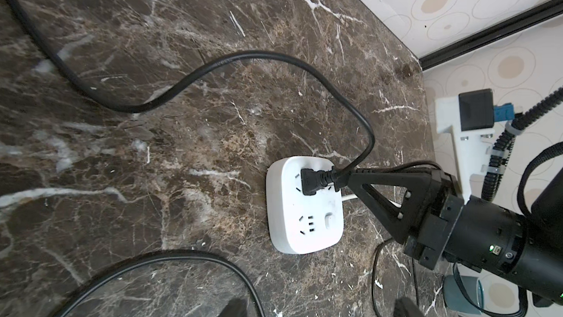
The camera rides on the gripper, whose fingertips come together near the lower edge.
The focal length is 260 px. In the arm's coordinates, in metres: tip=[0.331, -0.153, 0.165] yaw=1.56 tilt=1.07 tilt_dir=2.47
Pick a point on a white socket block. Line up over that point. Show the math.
White socket block: pixel (305, 218)
Spot straight below the gripper: (165, 281)
Error right in the picture ≈ 0.116 m
Error up in the picture ≈ 0.050 m
Picture right, in the arm's axes = (cos(yaw), sin(yaw)) = (cos(1.56), sin(1.56)) = (0.011, 1.000)
Picture up, in the arm's axes = (-sin(yaw), cos(yaw)) = (-1.000, 0.011)
Move = error right * picture right + error up * picture up = 0.116 * (0.011, 1.000) + 0.050 * (-1.000, 0.011) = (-0.049, 0.117) m
New position = tip + move = (0.331, -0.153) + (-0.049, 0.117) = (0.282, -0.036) m
Distance to move = sqrt((-0.049)^2 + 0.117^2) = 0.127 m
Already lined up (within 0.02 m)? 0.127 >= 0.02, so no
